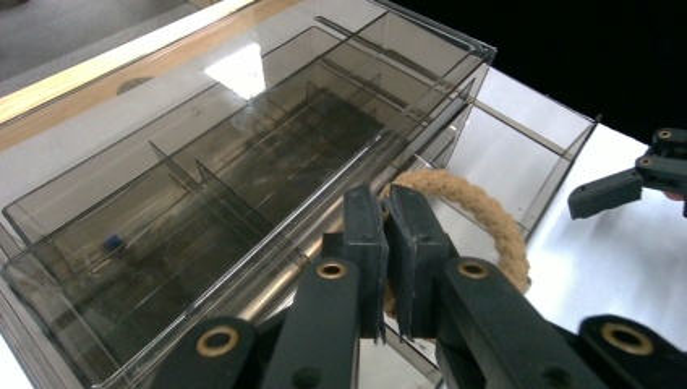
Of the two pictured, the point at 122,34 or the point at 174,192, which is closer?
the point at 174,192

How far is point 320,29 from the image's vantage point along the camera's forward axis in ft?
0.854

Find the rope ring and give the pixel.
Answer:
(486, 214)

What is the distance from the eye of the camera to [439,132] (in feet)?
0.689

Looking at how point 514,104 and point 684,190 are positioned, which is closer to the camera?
point 684,190

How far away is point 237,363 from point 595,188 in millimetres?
238

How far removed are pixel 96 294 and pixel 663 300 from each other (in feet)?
1.172

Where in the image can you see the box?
(203, 201)

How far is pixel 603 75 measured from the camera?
2.086ft

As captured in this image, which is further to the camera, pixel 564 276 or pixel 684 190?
pixel 564 276

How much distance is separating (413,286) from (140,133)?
0.189m

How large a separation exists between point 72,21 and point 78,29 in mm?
79

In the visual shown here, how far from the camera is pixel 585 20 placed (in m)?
0.602

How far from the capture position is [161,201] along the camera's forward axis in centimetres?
23.5

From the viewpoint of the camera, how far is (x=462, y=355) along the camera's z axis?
0.232ft

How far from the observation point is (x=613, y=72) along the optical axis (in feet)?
2.038

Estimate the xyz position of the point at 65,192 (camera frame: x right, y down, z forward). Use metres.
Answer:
(-0.149, -0.001, 0.187)

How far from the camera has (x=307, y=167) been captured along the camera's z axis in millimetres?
275

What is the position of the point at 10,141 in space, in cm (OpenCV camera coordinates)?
(-15.3, -2.4, 16.1)
